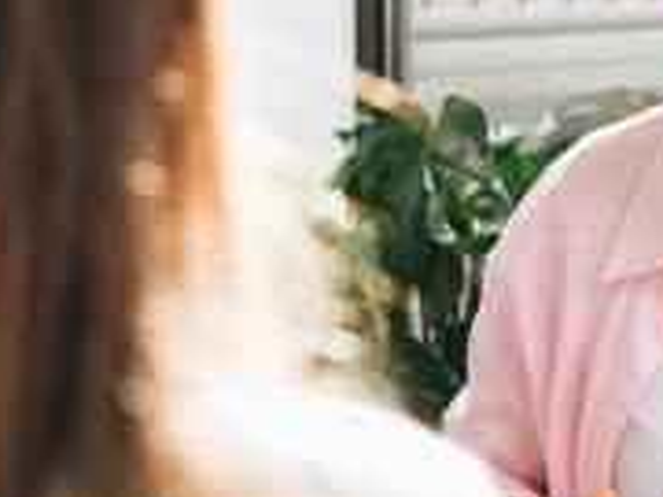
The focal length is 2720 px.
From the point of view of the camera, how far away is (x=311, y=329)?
28.7 inches

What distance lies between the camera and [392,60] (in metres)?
3.60

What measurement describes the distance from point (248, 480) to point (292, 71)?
0.16m

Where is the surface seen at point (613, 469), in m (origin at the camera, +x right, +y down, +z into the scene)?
(0.18, 0.14, 1.73)

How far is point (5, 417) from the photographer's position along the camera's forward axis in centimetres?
60

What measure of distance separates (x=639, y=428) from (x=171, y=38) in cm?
111

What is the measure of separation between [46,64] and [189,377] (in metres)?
0.08

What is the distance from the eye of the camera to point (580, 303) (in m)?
1.78

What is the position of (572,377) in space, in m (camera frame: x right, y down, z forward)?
(0.16, 0.08, 1.78)

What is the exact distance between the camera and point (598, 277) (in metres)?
1.77

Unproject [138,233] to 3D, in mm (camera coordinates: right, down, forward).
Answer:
(-45, -3, 627)

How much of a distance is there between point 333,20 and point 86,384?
295cm

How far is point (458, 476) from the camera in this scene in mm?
655

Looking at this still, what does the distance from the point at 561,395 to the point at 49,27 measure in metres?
1.21

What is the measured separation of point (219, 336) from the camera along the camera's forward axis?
2.11ft

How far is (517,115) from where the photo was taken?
3.48 meters

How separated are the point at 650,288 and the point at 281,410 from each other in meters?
1.11

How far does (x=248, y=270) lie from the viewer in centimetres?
67
